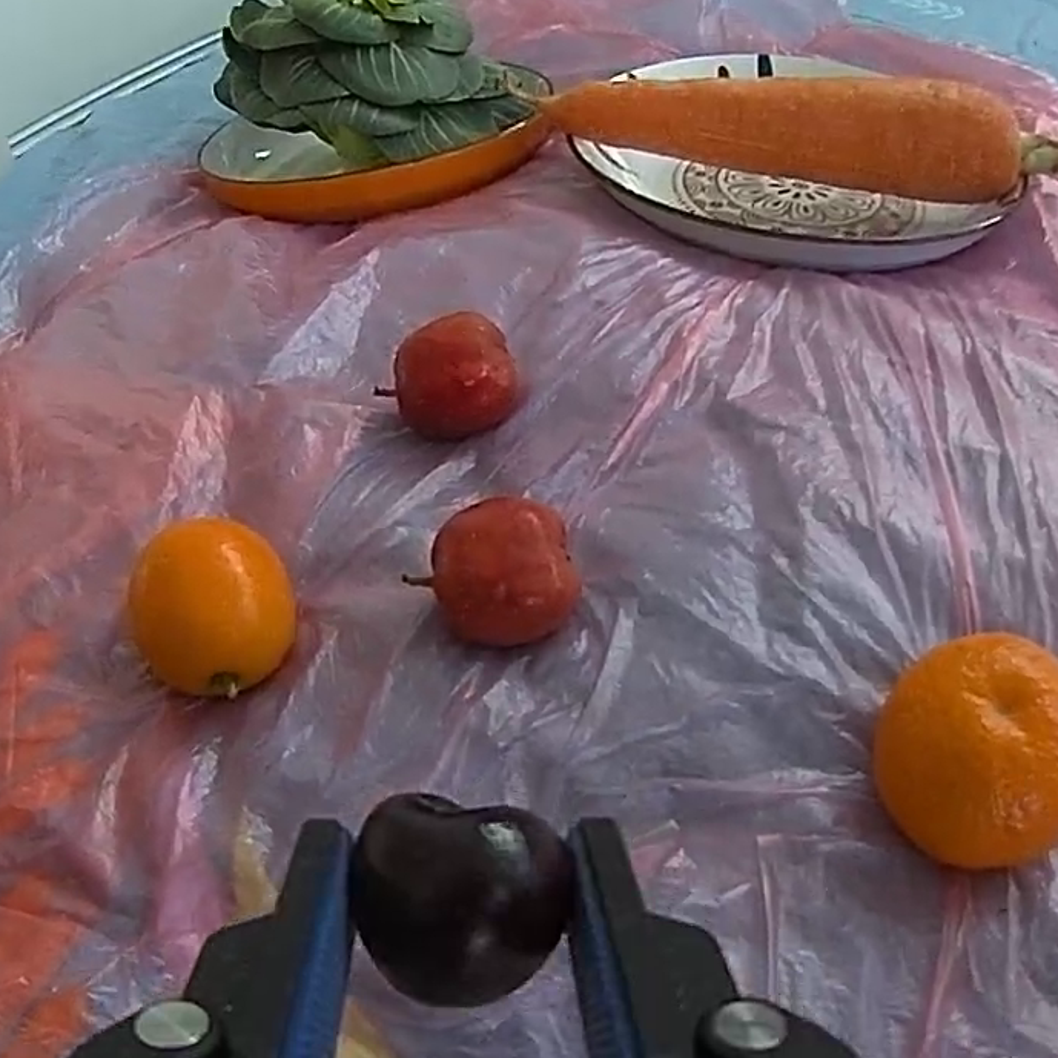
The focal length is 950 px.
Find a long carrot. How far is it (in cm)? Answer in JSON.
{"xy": [793, 135], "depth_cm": 30.7}
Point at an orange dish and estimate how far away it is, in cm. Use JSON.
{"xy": [373, 181], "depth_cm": 35.6}
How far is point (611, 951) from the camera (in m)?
0.09
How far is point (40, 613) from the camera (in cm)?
23.0
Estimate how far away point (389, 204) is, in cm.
36.5
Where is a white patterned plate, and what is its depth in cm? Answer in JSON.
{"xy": [793, 209], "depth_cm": 31.3}
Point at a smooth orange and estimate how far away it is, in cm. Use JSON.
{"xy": [212, 604], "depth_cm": 20.5}
